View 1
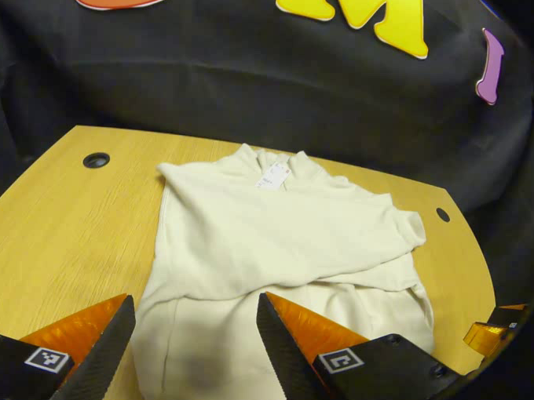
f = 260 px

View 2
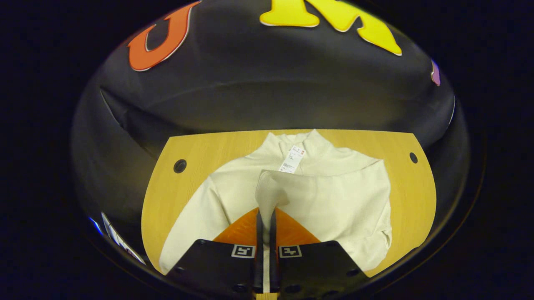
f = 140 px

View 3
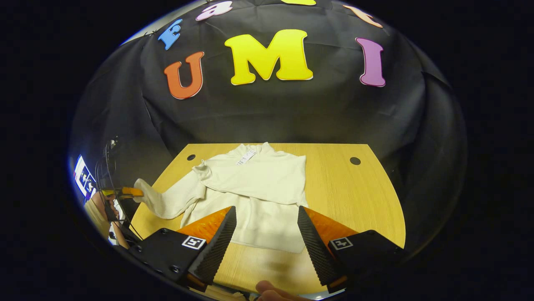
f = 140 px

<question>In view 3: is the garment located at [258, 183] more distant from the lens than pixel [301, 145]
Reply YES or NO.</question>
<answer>NO.</answer>
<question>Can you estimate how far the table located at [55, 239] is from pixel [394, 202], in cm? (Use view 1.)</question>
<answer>64.7 cm.</answer>
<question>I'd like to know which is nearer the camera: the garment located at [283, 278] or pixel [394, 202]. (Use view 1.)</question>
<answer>The garment located at [283, 278].</answer>
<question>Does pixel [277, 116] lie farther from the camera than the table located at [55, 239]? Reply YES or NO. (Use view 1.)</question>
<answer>YES.</answer>
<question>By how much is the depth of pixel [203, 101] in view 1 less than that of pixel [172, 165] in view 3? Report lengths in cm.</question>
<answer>17.6 cm.</answer>
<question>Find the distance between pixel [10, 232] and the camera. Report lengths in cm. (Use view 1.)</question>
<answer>22.0 cm.</answer>
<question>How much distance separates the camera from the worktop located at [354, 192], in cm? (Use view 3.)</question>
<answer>38.5 cm.</answer>
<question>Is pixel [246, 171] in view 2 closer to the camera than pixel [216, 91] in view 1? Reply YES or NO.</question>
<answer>YES.</answer>
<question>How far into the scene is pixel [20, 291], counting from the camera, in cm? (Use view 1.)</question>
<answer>16.6 cm.</answer>
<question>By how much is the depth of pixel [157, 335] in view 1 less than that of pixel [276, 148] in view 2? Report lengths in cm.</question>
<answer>16.4 cm.</answer>
